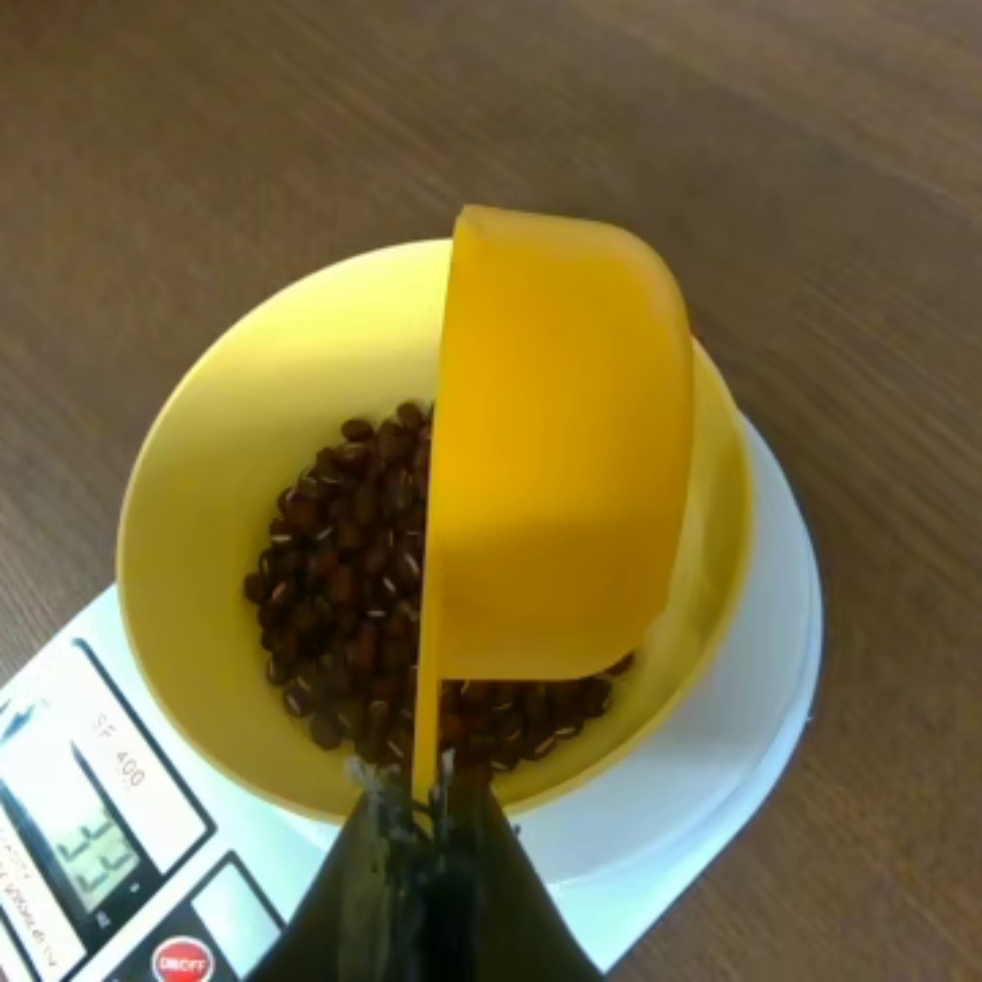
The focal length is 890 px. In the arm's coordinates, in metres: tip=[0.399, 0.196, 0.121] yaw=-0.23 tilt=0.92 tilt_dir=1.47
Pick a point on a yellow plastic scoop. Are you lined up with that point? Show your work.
Yellow plastic scoop: at (560, 467)
Spot straight below the gripper: (532, 891)
Error right in the picture ~ 0.015 m
Error up in the picture ~ 0.041 m
Picture right, in the arm's axes = (cos(yaw), sin(yaw)) = (cos(-0.23), sin(-0.23)) = (0.974, -0.228)
Picture up, in the arm's axes = (-sin(yaw), cos(yaw)) = (0.228, 0.974)
Move = error right * picture right + error up * picture up = 0.015 * (0.974, -0.228) + 0.041 * (0.228, 0.974) = (0.024, 0.037) m
Goal = tip + move = (0.399, 0.196) + (0.024, 0.037) = (0.423, 0.233) m
Length of the move = sqrt(0.024**2 + 0.037**2) = 0.044 m
Lined up (within 0.02 m)? 0.044 >= 0.02, so no
